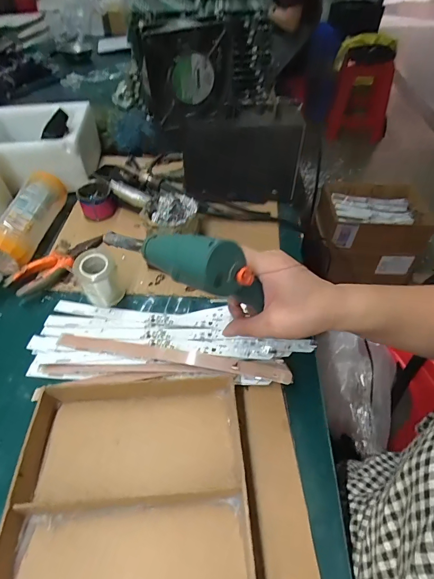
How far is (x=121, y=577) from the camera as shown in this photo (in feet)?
0.96

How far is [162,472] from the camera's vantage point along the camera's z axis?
34.3cm

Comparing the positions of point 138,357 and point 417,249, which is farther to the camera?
point 417,249

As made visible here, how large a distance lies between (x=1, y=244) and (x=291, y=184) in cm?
44.3

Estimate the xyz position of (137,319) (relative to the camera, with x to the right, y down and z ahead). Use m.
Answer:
(-0.103, 0.039, 0.457)

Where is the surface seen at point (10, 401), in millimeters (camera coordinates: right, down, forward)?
(-234, 127, 400)

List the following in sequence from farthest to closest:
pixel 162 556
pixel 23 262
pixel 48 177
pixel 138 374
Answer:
pixel 48 177
pixel 23 262
pixel 138 374
pixel 162 556

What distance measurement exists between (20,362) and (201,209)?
1.123 ft

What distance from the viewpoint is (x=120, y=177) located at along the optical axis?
0.57 meters

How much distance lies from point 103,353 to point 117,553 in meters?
0.20

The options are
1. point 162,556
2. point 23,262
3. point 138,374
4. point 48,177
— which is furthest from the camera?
point 48,177

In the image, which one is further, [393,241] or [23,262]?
[393,241]

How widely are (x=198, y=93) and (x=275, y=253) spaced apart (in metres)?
0.30

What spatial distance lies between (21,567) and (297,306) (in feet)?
1.05

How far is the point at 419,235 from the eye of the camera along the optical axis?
3.900 feet

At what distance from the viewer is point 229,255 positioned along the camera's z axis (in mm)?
263

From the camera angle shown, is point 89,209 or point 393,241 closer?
point 89,209

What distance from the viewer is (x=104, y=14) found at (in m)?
1.41

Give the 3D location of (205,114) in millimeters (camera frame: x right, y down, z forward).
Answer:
(-17, -256, 513)

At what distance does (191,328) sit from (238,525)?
0.680ft

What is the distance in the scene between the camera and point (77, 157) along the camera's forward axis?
589 millimetres

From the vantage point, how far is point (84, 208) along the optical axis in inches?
22.64

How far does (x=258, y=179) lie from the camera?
58.3cm
